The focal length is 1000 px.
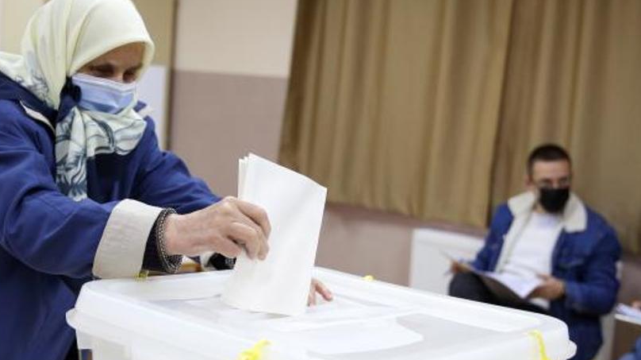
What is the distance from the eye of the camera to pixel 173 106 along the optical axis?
6.09 meters

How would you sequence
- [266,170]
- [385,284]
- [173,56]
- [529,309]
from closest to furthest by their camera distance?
[266,170]
[385,284]
[529,309]
[173,56]

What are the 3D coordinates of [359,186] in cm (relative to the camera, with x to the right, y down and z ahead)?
(20, 3, 500)

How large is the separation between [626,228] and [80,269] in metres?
3.28

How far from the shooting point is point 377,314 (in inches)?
50.2

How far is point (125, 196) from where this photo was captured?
1.61m

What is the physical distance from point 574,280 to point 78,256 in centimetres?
312

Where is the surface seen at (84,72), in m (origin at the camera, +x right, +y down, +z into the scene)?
(-0.36, -0.17, 1.53)

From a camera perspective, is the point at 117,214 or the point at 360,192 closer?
the point at 117,214

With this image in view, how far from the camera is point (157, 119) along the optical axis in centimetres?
594

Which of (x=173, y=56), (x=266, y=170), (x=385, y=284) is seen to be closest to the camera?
(x=266, y=170)

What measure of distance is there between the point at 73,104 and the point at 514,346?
2.50 ft

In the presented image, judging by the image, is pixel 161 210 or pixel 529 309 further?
pixel 529 309

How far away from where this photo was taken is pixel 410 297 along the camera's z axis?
138 cm

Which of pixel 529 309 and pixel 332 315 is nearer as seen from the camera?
pixel 332 315

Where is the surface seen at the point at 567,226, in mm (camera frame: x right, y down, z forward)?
(997, 190, 4064)

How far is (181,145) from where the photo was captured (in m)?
6.03

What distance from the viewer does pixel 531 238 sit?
417 cm

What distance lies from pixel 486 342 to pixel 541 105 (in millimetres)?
3357

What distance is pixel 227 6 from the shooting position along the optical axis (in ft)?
18.8

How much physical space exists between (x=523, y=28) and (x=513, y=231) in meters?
0.91

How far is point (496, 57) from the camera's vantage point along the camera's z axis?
4465 mm

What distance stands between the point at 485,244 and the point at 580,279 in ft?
1.50
